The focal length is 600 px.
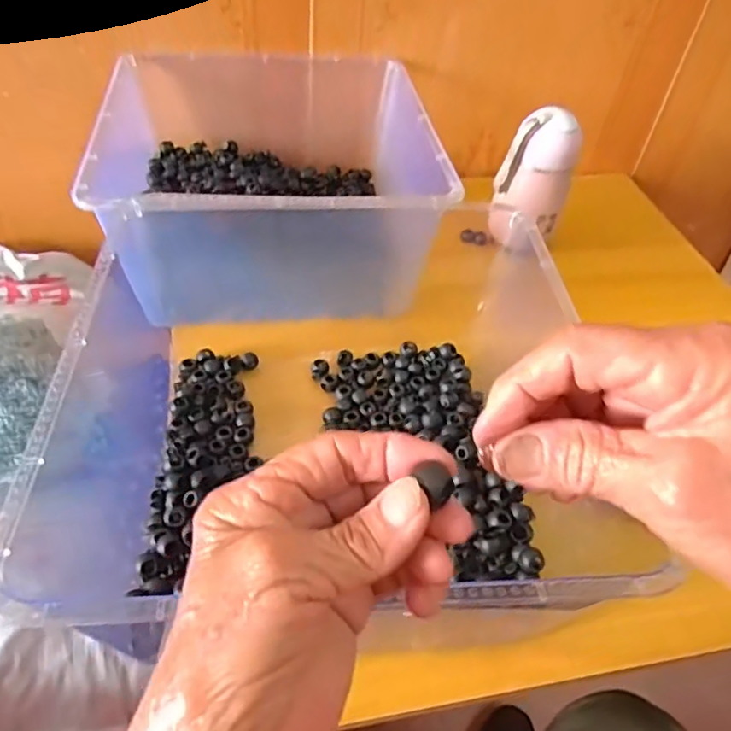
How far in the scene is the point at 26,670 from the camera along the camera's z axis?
442 mm

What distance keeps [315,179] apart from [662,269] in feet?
1.384

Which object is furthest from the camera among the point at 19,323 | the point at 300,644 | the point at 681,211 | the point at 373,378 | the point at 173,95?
the point at 681,211

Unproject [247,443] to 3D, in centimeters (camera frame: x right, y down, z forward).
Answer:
(-9.1, 6.0, 45.8)

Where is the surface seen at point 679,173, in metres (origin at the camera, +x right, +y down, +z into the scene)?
(0.452, -0.276, 0.859)

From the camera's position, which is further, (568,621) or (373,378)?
(373,378)

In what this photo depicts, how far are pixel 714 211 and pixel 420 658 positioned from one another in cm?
83.3

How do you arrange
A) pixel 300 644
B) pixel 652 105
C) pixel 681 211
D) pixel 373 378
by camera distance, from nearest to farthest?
1. pixel 300 644
2. pixel 373 378
3. pixel 652 105
4. pixel 681 211

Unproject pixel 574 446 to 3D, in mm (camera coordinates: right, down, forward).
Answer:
(68, 26, 195)

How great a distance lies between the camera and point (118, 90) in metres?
0.576

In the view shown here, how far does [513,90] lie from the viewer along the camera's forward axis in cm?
72.1

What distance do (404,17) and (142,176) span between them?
0.326 m

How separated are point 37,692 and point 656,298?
708 millimetres

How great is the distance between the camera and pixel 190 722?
0.162 metres

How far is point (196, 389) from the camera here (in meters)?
0.483

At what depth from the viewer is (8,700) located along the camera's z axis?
1.440 ft

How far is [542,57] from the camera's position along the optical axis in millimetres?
696

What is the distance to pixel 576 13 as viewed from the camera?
2.180 feet

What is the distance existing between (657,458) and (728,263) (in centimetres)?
94.0

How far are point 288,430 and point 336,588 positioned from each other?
314 mm

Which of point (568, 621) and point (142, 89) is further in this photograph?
point (142, 89)

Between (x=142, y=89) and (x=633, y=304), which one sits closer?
(x=142, y=89)

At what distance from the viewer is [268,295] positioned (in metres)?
0.544
